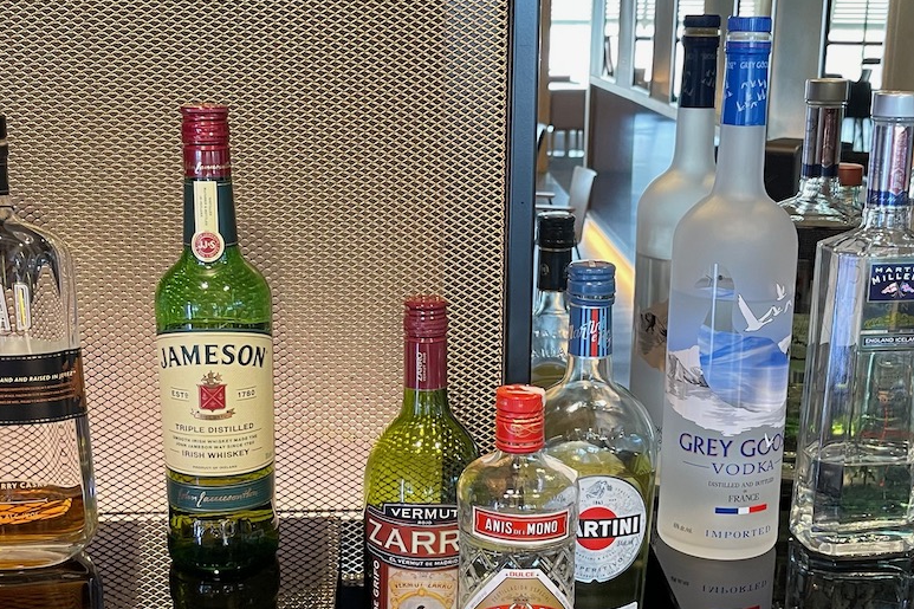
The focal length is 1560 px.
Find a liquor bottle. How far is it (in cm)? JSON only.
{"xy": [728, 335], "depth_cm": 98.8}
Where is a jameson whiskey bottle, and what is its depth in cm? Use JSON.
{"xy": [216, 370], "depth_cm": 94.6}
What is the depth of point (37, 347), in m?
0.988
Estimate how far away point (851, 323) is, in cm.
101.5
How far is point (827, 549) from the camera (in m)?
1.041
